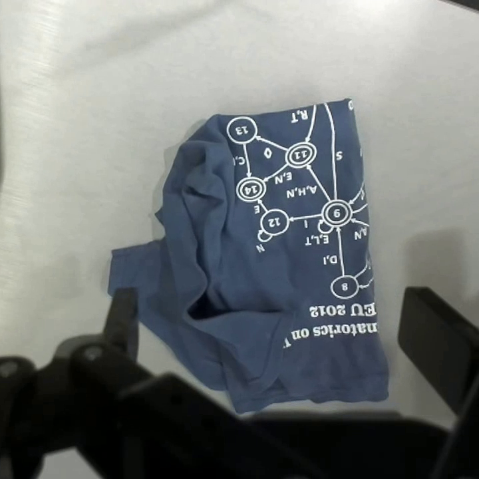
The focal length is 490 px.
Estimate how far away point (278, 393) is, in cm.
56.4
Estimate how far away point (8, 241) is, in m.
0.524
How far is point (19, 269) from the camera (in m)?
0.535
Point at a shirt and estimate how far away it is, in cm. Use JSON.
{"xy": [237, 266], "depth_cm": 48.0}
